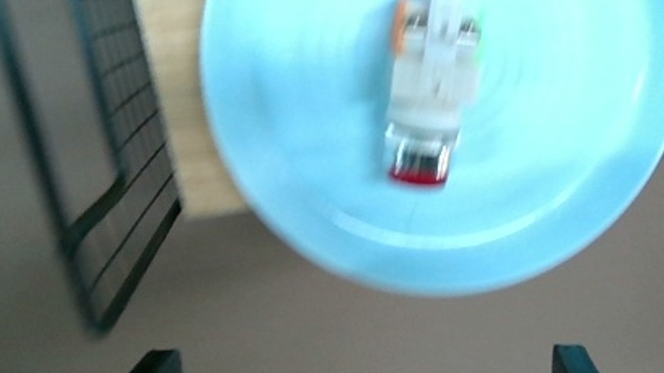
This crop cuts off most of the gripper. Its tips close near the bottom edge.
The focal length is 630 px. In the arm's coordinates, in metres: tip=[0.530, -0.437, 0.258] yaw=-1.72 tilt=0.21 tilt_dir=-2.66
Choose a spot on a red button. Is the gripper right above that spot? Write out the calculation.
Red button: at (417, 176)
Going straight down, the gripper lands at: (356, 219)
Offset right in the image: about 0.022 m
Offset up in the image: about 0.026 m
Image right, in the arm's axes = (cos(yaw), sin(yaw)) = (cos(-1.72), sin(-1.72)) = (-0.149, -0.989)
Image up, in the arm's axes = (-sin(yaw), cos(yaw)) = (0.989, -0.149)
Move = offset right * image right + offset up * image up = 0.022 * (-0.149, -0.989) + 0.026 * (0.989, -0.149) = (0.022, -0.026) m
Target = tip + move = (0.530, -0.437) + (0.022, -0.026) = (0.552, -0.463) m
Distance to move = sqrt(0.022^2 + (-0.026)^2) = 0.034 m
Lined up (within 0.02 m)? 0.034 >= 0.02, so no
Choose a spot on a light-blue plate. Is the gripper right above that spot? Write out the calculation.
Light-blue plate: at (567, 54)
Going straight down, the gripper lands at: (356, 219)
Offset right in the image: about 0.088 m
Offset up in the image: about 0.064 m
Image right, in the arm's axes = (cos(yaw), sin(yaw)) = (cos(-1.72), sin(-1.72)) = (-0.149, -0.989)
Image up, in the arm's axes = (-sin(yaw), cos(yaw)) = (0.989, -0.149)
Move = offset right * image right + offset up * image up = 0.088 * (-0.149, -0.989) + 0.064 * (0.989, -0.149) = (0.050, -0.097) m
Target = tip + move = (0.530, -0.437) + (0.050, -0.097) = (0.580, -0.534) m
Distance to move = sqrt(0.050^2 + (-0.097)^2) = 0.109 m
Lined up (within 0.02 m)? 0.109 >= 0.02, so no
